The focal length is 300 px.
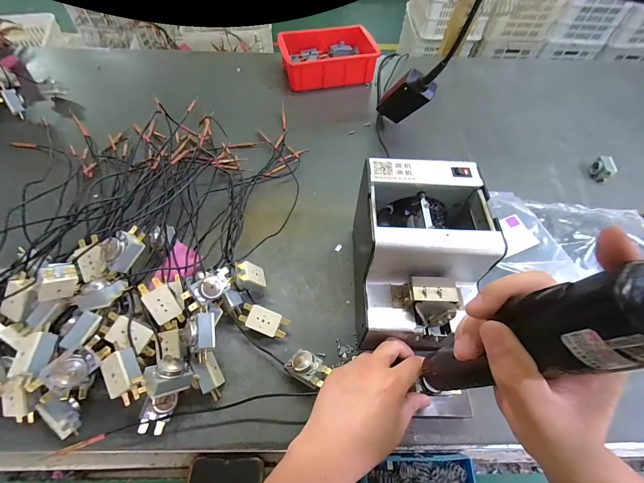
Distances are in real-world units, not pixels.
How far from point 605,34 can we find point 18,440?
2448 millimetres

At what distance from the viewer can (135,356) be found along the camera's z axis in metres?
0.306

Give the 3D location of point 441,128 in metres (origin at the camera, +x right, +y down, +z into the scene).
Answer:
(0.234, -0.222, 0.590)

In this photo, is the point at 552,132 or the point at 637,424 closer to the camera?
the point at 637,424

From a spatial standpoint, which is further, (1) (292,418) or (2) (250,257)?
(2) (250,257)

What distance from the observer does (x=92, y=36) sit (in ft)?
5.302

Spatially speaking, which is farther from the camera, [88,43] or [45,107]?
[88,43]

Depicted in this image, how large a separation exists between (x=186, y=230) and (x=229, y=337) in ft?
0.551

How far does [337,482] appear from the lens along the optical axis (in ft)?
0.745

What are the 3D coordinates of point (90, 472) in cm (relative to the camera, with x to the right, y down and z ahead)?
(-25.6, 25.5, 33.2)

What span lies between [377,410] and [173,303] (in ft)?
0.799

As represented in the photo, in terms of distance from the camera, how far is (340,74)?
638mm

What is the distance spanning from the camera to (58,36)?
1110 mm

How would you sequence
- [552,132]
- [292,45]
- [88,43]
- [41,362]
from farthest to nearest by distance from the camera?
[88,43]
[292,45]
[552,132]
[41,362]

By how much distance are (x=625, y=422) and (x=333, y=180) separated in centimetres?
48.1

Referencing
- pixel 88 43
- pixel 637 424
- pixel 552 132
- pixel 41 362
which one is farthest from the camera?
pixel 88 43

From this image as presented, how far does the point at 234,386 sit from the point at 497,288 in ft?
0.967

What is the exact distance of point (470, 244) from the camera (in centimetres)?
28.3

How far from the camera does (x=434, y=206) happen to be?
0.366 m

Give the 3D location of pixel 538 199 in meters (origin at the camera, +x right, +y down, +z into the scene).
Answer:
(0.354, -0.068, 0.491)

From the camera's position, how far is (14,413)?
309mm

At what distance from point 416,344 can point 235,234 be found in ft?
0.874

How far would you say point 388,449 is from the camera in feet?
0.821
